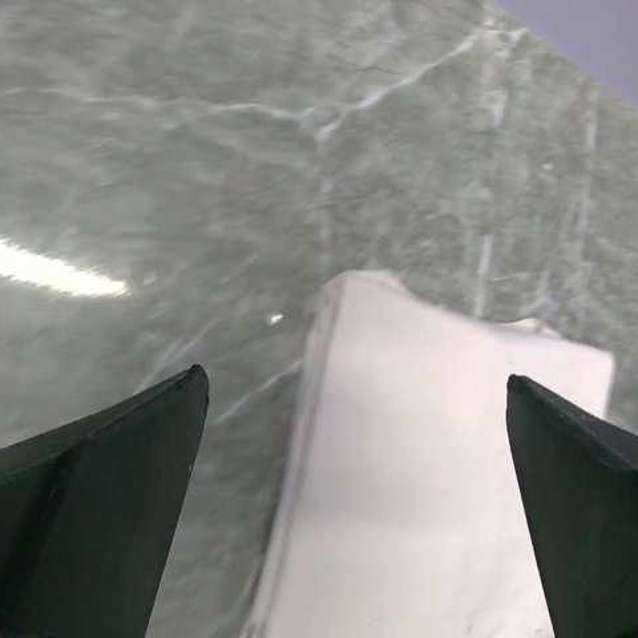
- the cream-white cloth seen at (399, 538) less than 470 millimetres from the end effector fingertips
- Yes.
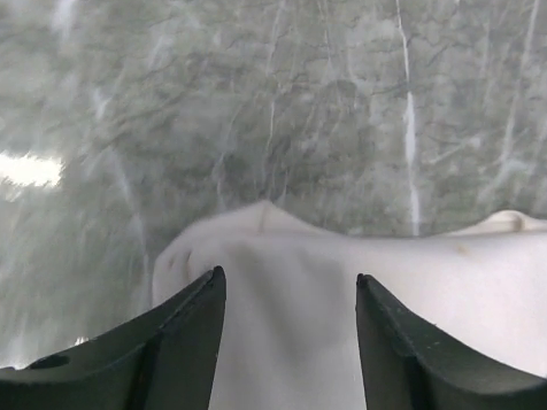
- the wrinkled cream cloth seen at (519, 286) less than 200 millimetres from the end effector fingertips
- Yes.
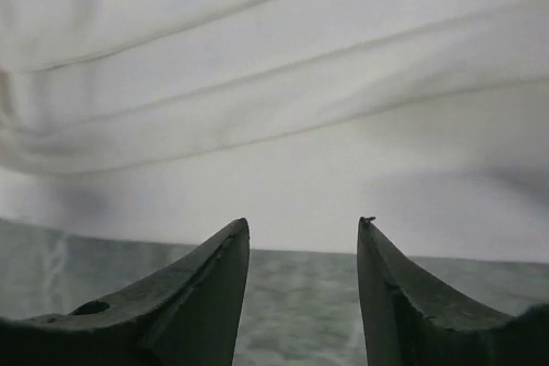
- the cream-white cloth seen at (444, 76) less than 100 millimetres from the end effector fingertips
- Yes.
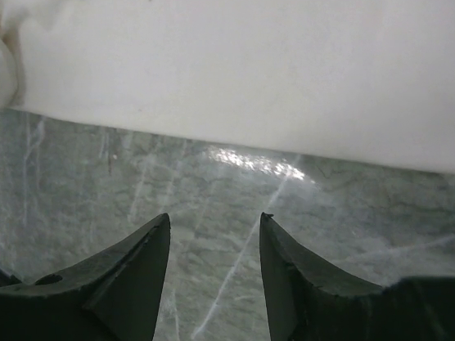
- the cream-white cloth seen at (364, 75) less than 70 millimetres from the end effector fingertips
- No.
